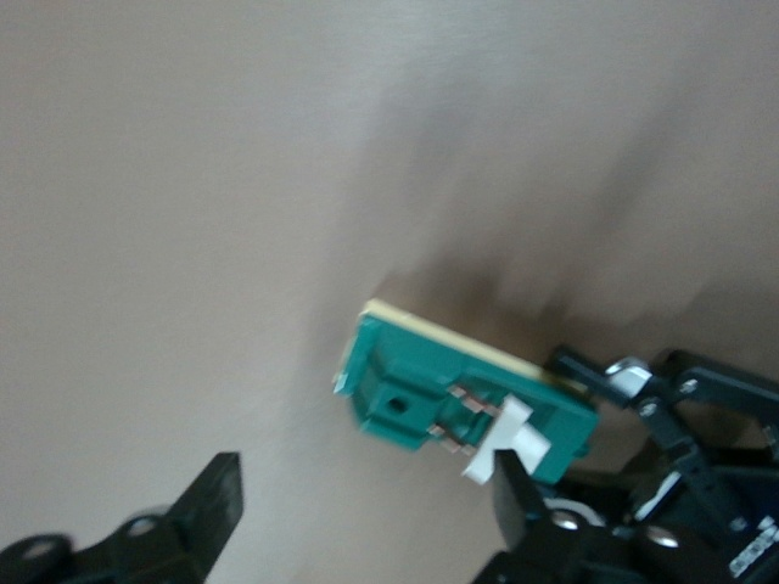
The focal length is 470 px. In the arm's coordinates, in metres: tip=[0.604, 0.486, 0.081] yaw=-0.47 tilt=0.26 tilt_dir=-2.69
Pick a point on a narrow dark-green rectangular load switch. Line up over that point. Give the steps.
Narrow dark-green rectangular load switch: at (420, 382)
Spot straight below the gripper: (380, 406)
Error right in the image ~ 0.016 m
Error up in the image ~ 0.012 m
Image right, in the arm's axes = (cos(yaw), sin(yaw)) = (cos(-0.47), sin(-0.47)) = (0.892, -0.453)
Image up, in the arm's axes = (-sin(yaw), cos(yaw)) = (0.453, 0.892)
Move = error right * image right + error up * image up = 0.016 * (0.892, -0.453) + 0.012 * (0.453, 0.892) = (0.020, 0.003) m
Target = tip + move = (0.604, 0.486) + (0.020, 0.003) = (0.624, 0.489) m
Distance to move = sqrt(0.020**2 + 0.003**2) = 0.02022 m
Lined up already (within 0.02 m)? 0.02022 >= 0.02, so no
